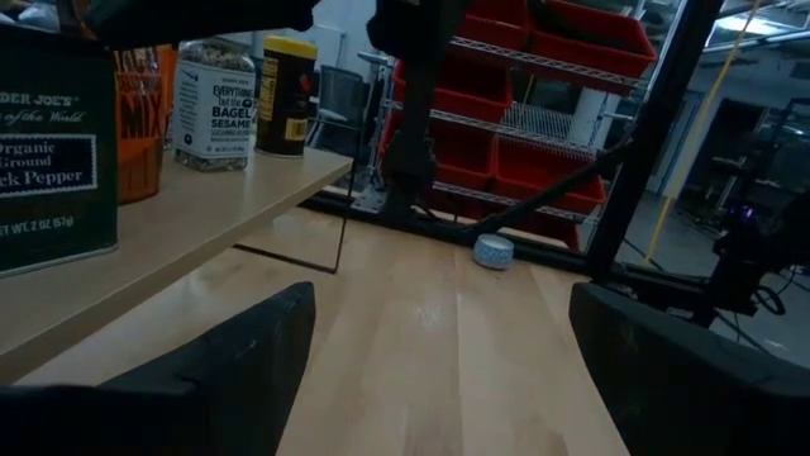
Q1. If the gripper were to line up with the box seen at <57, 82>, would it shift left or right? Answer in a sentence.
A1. I'm going with left.

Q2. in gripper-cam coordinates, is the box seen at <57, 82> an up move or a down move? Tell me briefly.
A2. Up.

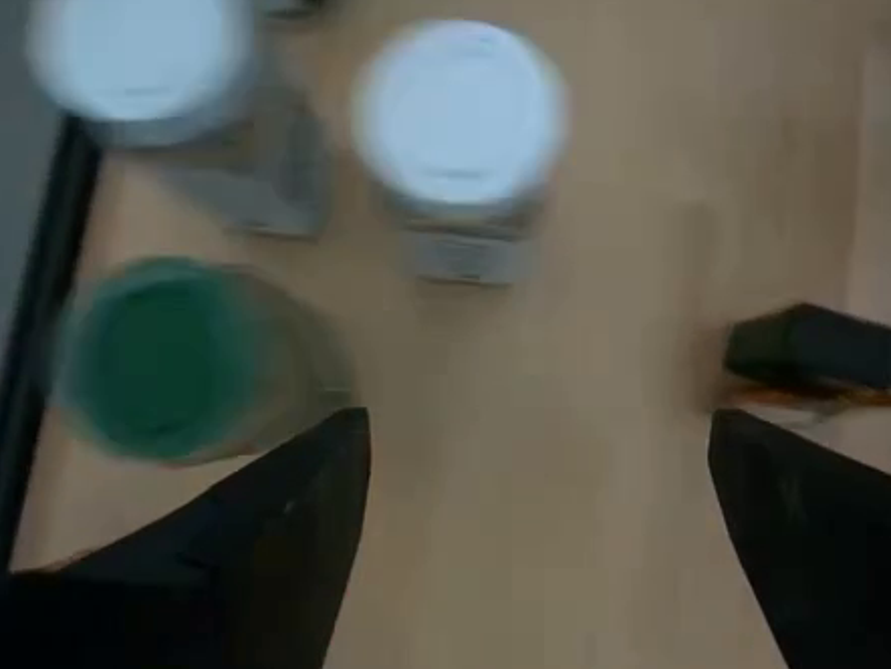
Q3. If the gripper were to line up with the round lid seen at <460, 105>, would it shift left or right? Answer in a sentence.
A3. I'm going with left.

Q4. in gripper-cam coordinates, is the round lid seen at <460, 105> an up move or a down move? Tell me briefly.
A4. Up.

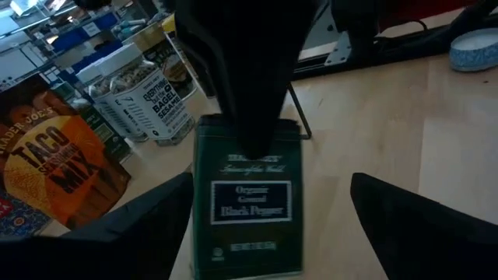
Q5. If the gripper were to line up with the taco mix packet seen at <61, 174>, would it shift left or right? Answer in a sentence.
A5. I'm going with left.

